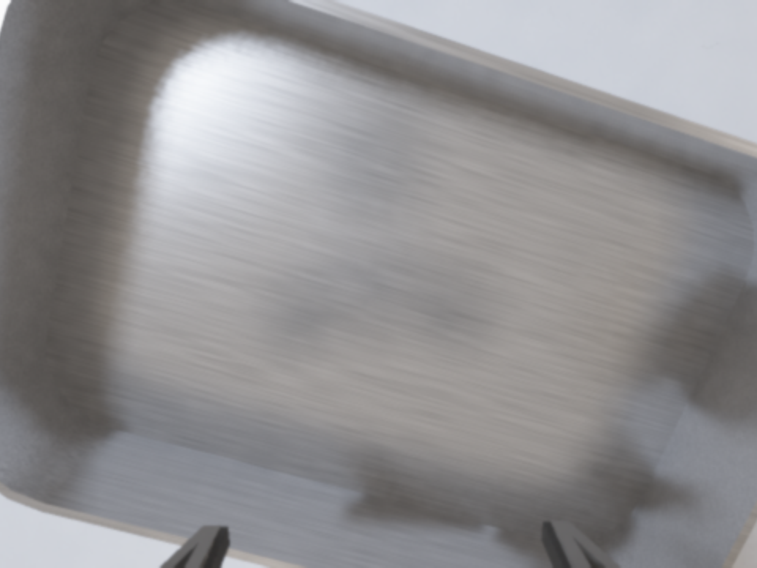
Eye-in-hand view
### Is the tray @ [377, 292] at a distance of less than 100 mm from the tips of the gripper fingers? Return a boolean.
true

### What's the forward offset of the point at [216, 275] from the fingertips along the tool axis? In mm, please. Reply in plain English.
68 mm or so.

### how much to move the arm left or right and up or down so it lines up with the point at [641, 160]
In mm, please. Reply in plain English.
Jog 88 mm to the right and 91 mm up.

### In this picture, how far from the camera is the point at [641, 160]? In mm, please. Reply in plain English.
178 mm or so.

